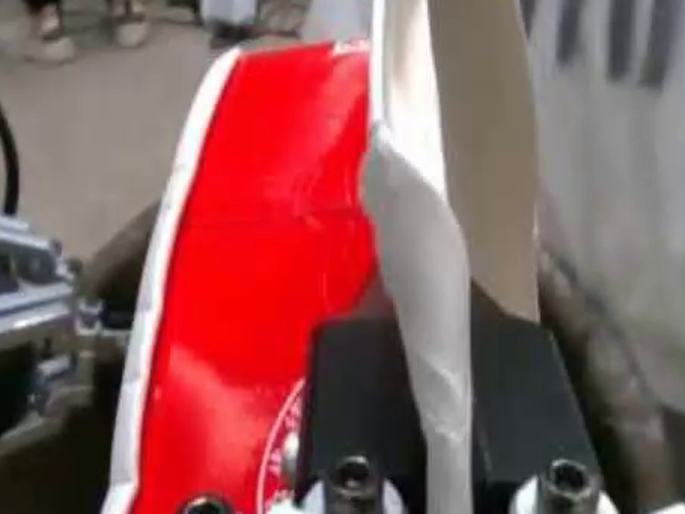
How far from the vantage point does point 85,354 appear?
269mm

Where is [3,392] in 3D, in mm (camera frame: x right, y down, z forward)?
(-114, 34, 245)

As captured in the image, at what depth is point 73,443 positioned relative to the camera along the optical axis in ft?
0.92

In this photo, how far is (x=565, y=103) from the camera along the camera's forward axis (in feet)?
1.82

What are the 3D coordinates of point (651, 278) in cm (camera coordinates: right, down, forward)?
(20.6, 1.1, 48.4)

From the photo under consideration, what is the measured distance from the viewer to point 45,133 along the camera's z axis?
1.47 metres

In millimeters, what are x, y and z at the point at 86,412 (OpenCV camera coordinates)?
(-99, 45, 280)

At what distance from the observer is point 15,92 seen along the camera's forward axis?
1.64m

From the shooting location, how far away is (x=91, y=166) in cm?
133.4

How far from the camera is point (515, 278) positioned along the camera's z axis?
157 millimetres

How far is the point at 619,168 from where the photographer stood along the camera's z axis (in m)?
0.51

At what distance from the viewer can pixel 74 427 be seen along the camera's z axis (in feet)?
0.91
